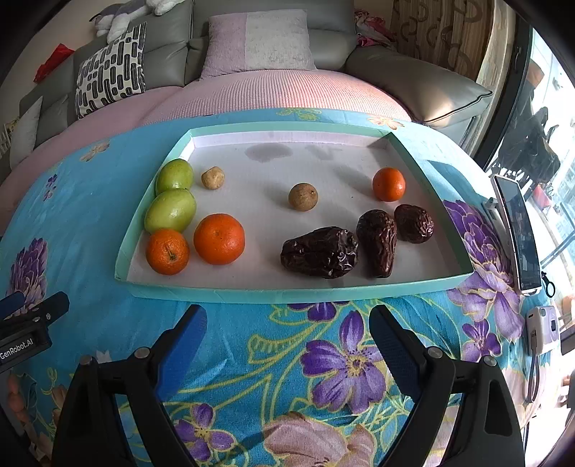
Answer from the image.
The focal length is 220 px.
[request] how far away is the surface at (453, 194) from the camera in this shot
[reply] 22.7 centimetres
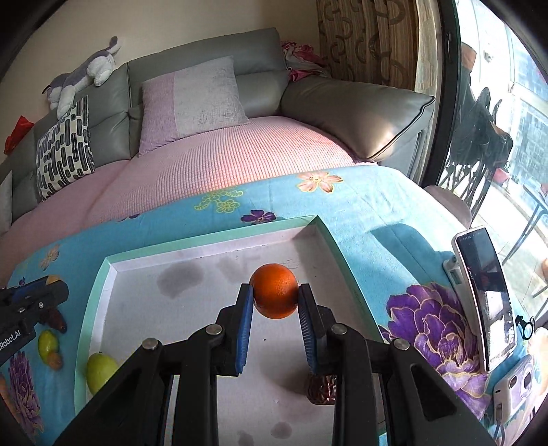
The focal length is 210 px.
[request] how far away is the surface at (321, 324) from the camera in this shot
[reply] 8.0 centimetres
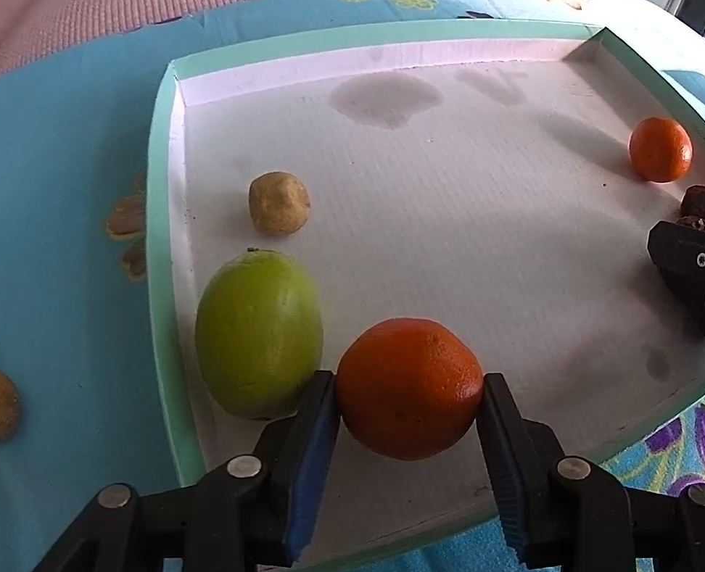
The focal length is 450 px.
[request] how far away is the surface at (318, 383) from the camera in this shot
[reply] 11.0 centimetres
